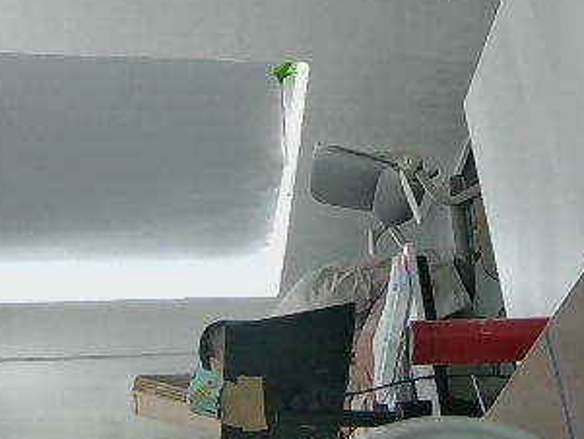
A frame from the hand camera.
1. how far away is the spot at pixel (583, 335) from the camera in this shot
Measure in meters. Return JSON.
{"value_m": 1.010}
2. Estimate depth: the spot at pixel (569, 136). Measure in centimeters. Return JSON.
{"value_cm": 127.8}
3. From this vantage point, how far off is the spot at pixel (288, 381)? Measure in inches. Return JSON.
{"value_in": 89.9}
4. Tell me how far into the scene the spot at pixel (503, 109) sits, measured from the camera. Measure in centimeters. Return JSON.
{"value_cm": 157.0}
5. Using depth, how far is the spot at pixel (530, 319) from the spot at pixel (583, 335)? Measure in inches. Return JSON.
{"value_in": 13.4}
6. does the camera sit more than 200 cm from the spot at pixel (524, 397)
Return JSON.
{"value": false}
